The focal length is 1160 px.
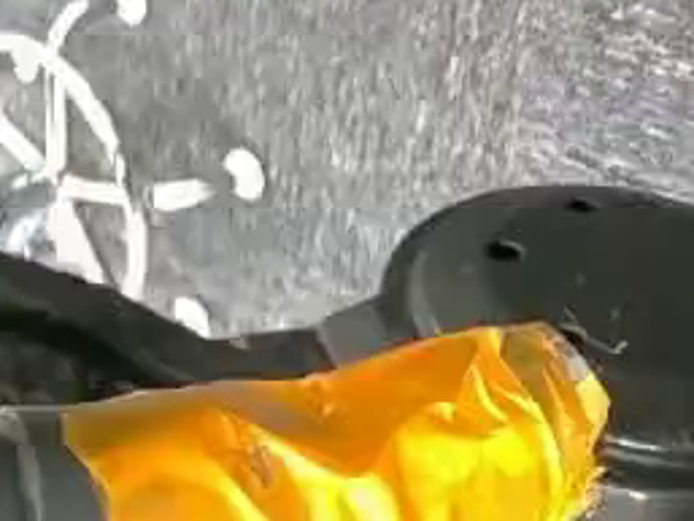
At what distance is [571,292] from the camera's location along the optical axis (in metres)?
0.243

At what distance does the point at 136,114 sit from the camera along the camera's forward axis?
45.52 inches

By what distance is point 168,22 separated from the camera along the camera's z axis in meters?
1.082

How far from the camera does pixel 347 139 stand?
991 mm

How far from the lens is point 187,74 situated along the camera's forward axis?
1091 millimetres

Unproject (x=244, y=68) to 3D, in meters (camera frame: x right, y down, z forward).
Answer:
(-0.086, -0.168, 1.040)

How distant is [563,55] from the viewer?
0.821 metres

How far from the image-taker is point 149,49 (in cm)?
111.2

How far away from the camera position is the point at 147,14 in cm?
109.9

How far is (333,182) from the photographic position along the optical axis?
1.020m
